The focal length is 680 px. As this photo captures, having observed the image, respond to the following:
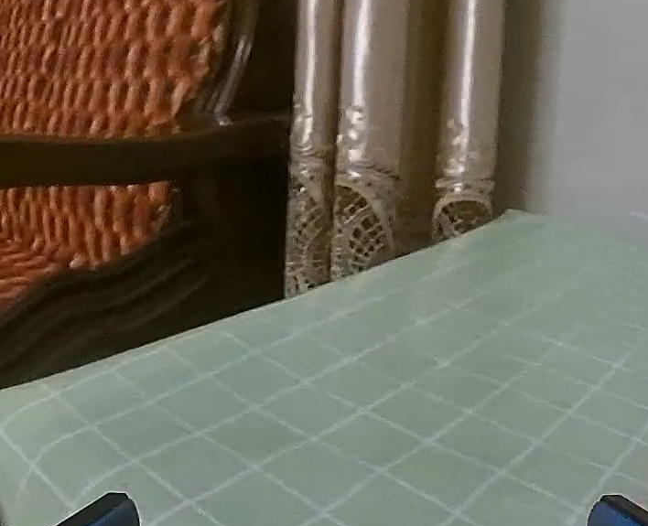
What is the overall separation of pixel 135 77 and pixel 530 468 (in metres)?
0.77

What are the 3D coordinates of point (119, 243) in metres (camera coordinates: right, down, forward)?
(-0.265, -0.028, 0.864)

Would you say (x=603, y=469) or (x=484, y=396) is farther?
(x=484, y=396)

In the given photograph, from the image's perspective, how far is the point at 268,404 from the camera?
1.023 ft

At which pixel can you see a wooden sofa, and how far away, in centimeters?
(27, 141), 54.2 centimeters

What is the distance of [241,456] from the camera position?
27.3 cm

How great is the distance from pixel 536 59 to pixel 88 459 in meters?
0.61

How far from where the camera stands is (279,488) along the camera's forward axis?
0.827 feet

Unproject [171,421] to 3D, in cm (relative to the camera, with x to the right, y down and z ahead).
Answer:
(-6.9, 7.0, 29.6)

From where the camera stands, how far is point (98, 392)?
0.31 meters

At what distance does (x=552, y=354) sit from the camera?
0.37 metres

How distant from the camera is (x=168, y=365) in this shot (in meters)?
0.34

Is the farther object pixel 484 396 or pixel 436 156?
pixel 436 156

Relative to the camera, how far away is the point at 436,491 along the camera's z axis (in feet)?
0.83

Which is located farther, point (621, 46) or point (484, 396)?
point (621, 46)

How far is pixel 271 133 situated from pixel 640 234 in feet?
1.35

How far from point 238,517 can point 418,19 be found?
55.2 centimetres

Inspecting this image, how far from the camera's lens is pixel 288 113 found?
30.48 inches
